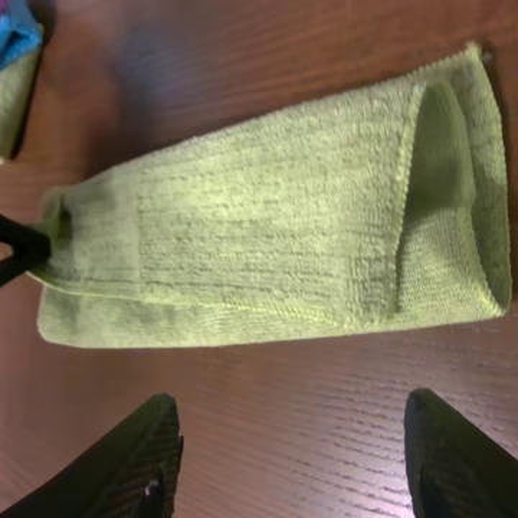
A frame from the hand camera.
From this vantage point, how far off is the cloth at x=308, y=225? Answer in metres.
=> 0.179
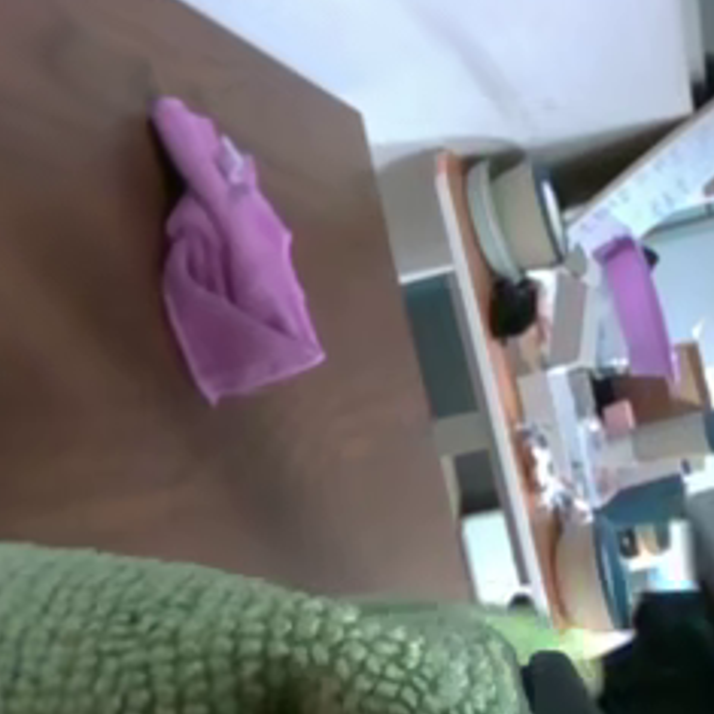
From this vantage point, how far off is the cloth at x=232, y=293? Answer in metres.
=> 0.616
